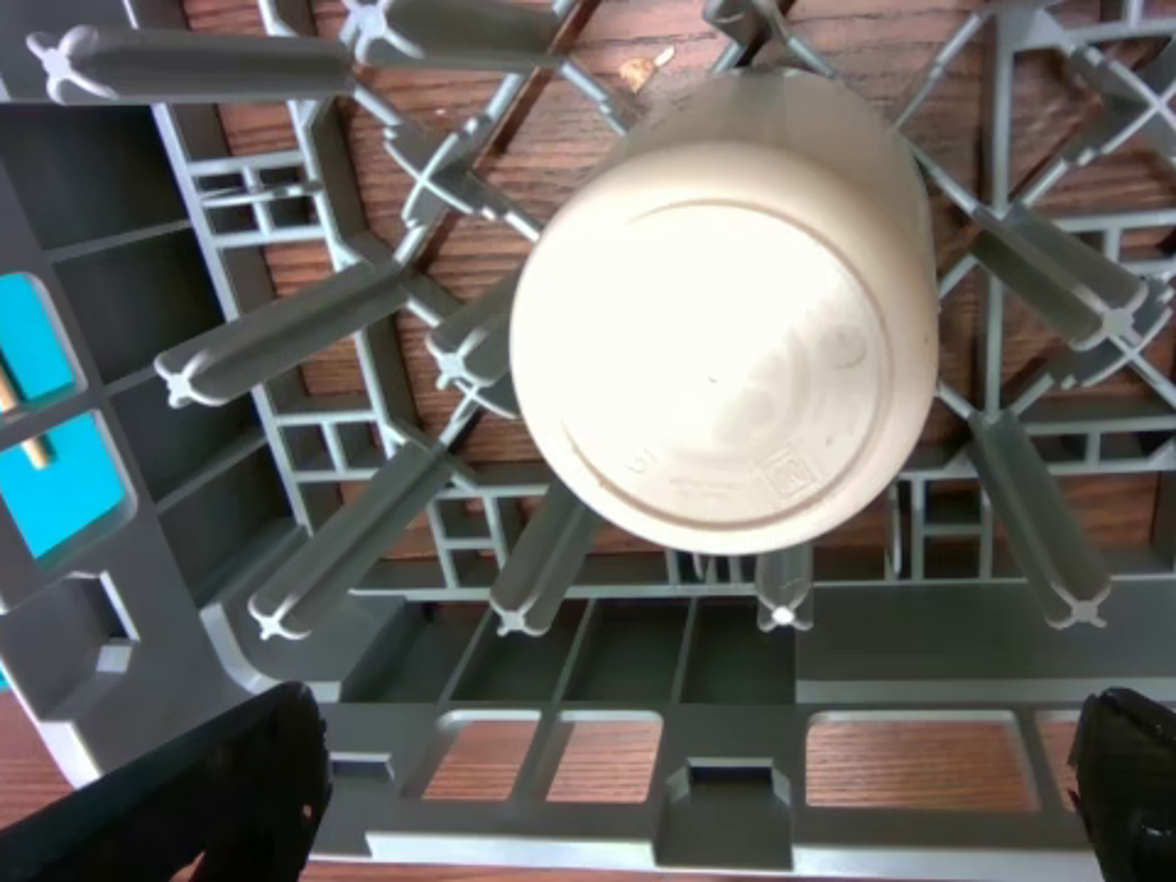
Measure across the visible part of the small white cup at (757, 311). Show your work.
True size ≈ 5.5 cm
Edges: (510, 311), (939, 311)
Size in the image = 939 - 510 = 429 px
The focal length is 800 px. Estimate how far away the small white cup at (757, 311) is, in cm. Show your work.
Distance = focal length · true size / size in the image = 800 · 5.5 / 429 = 10.3 cm
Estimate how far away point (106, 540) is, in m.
0.18
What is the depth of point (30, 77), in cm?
16.5
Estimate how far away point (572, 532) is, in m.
0.17
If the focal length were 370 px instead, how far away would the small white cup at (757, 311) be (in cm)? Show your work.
Distance = focal length · true size / size in the image = 370 · 5.5 / 429 = 4.7 cm
